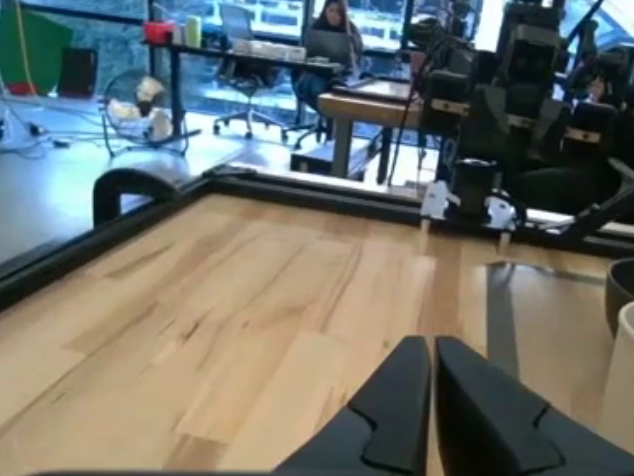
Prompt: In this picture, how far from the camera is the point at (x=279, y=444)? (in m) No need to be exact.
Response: 0.34 m.

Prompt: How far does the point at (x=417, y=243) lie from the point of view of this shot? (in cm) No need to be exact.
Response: 71 cm.

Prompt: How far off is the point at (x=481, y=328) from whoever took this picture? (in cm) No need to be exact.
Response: 50 cm.

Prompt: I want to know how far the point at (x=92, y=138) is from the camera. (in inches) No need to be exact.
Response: 182 in.

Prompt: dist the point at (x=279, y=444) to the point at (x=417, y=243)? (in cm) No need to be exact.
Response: 41 cm.

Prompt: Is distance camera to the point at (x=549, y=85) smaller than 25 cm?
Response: No.

